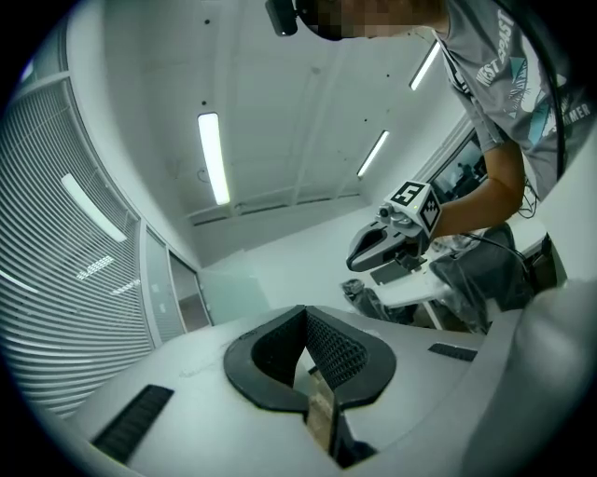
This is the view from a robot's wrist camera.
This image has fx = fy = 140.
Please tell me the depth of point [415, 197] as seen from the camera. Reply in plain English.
Estimated at 188 mm.
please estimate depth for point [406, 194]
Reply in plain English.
Depth: 209 mm.
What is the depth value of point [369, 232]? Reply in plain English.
Estimated at 253 mm.
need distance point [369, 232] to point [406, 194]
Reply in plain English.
Somewhere around 97 mm.
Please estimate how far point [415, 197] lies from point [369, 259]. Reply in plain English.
I'd say 130 mm.
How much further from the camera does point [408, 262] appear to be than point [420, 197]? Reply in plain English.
Something like 50 mm.
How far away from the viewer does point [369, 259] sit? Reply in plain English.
About 213 mm from the camera.
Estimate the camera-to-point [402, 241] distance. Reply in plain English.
Its depth is about 197 mm.
